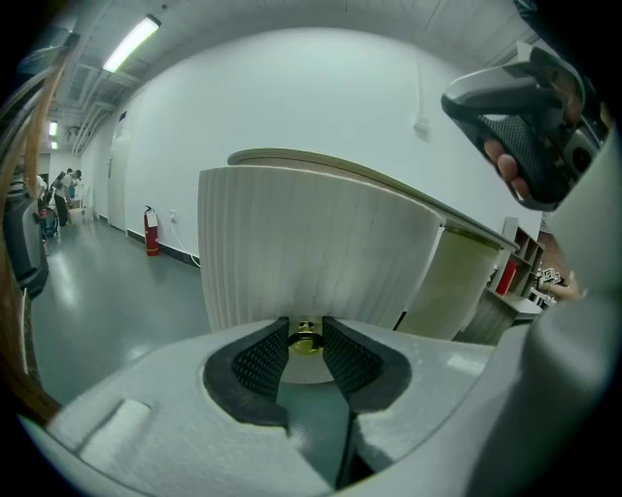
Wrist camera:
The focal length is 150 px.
**Question:** whether the point at column 189, row 182 is farther from the viewer than the point at column 314, row 119
[A] No
[B] Yes
**Answer:** [B]

**Question:** Along the viewing direction, how far away is the point at column 205, row 149?
[A] 0.440 m
[B] 0.747 m
**Answer:** [B]

**Question:** Tell me how far into the scene the point at column 191, row 134 sits, measured from the camera.
[A] 0.715 m
[B] 0.438 m
**Answer:** [A]

**Question:** Distance, the point at column 186, row 301 to the point at column 191, row 134?
[A] 1.181 m
[B] 2.588 m
[C] 5.673 m
**Answer:** [A]

**Question:** In the actual world, the point at column 205, row 149 is how far from the point at column 189, row 182?
[A] 0.566 m
[B] 0.263 m
**Answer:** [B]

**Question:** What's the camera's distance to the point at column 247, row 140?
[A] 0.383 m
[B] 0.718 m
[C] 0.204 m
[D] 1.346 m
**Answer:** [B]

**Question:** Along the viewing direction, how far away is the point at column 335, row 113?
[A] 1.160 m
[B] 0.628 m
[C] 0.340 m
[D] 0.184 m
**Answer:** [B]

**Question:** How far from the camera would you say the point at column 186, row 301 is?
[A] 0.793 m
[B] 1.396 m
**Answer:** [A]

